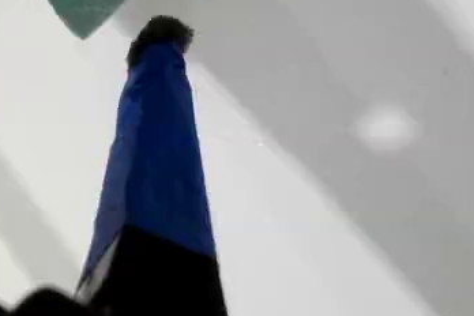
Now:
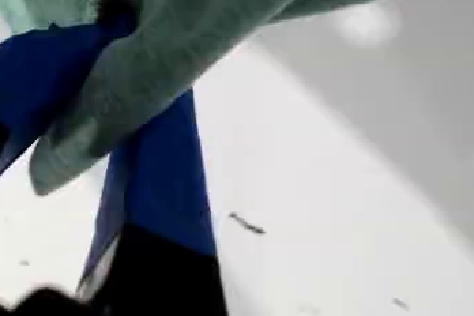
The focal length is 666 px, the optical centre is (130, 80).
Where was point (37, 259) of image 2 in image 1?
out of view
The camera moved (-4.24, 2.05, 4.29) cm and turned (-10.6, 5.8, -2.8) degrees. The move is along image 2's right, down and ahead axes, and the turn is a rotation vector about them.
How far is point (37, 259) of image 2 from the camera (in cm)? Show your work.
In image 1: out of view, so can't triangulate
Estimated depth ~ 26.8 cm
